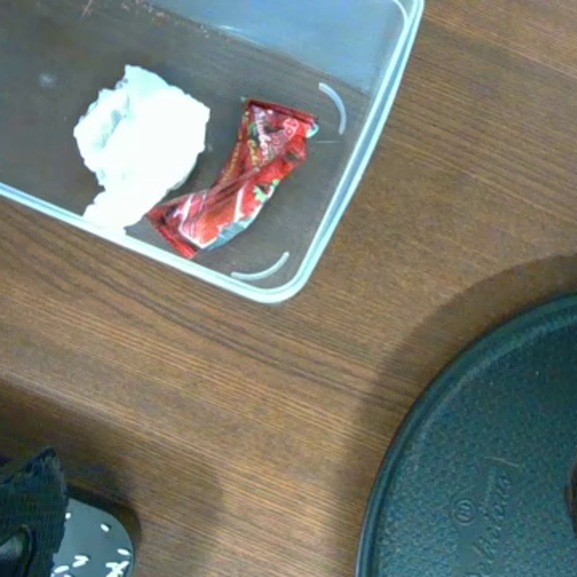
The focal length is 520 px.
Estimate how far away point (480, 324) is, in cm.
33.2
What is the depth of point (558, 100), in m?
0.363
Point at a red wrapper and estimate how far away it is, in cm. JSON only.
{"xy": [199, 218], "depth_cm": 29.8}
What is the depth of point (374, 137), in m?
0.348
